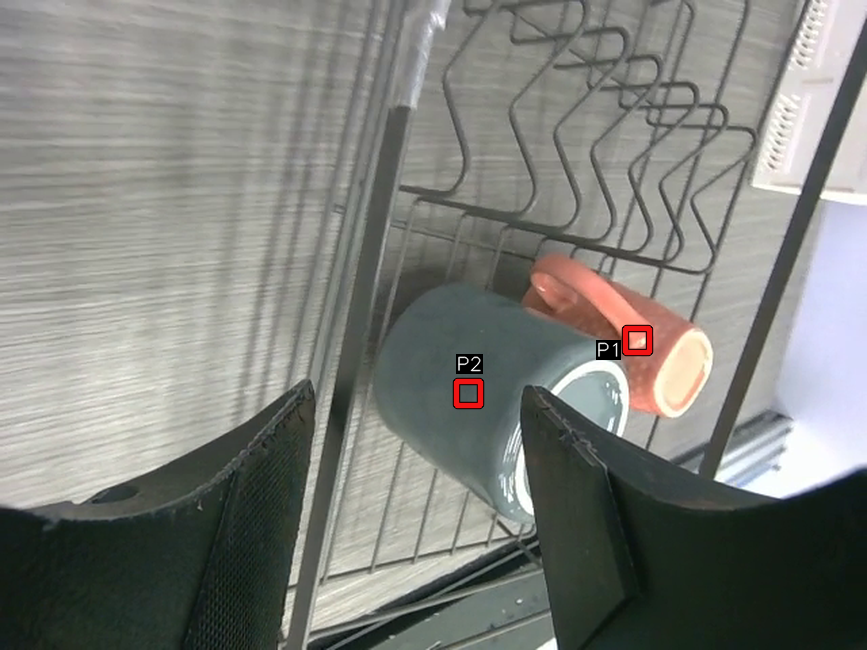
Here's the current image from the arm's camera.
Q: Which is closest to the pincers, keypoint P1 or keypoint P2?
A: keypoint P2
